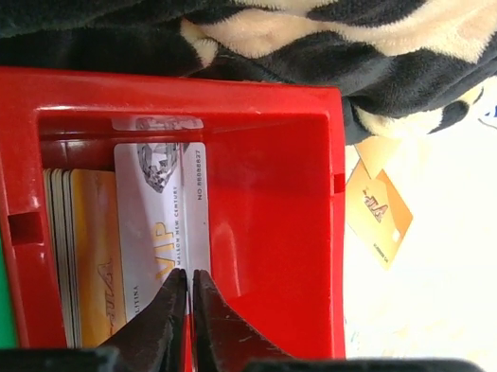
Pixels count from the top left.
Input: What's the sideways correction so the jaws line up with the thin silvery card near (148, 161) in cm? Number only. Positive means left.
Output: +1.7
Input: what's the forward distance to the glossy red bin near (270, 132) from the fingertips along the approach axis
(Unit: cm) Number only.
Output: 5.3
Input: Compared with the jaws, is the glossy red bin on the left or the right?
Output: right
